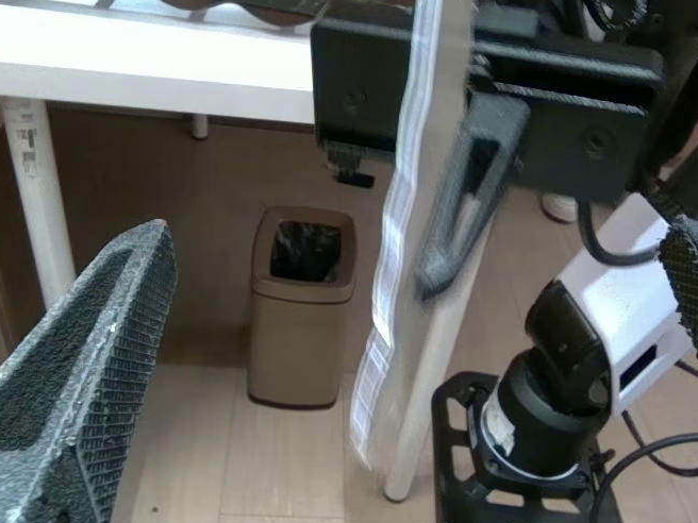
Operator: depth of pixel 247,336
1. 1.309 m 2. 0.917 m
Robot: 1. 1.309 m
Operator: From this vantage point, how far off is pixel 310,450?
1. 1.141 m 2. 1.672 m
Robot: 1. 1.141 m
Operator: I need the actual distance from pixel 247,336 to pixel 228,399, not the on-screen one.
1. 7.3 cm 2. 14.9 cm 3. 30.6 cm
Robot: 2. 14.9 cm
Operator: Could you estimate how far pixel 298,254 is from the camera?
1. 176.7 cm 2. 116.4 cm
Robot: 2. 116.4 cm
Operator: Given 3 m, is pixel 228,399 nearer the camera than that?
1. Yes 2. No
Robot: 1. Yes
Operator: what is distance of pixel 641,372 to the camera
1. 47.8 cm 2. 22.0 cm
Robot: 1. 47.8 cm
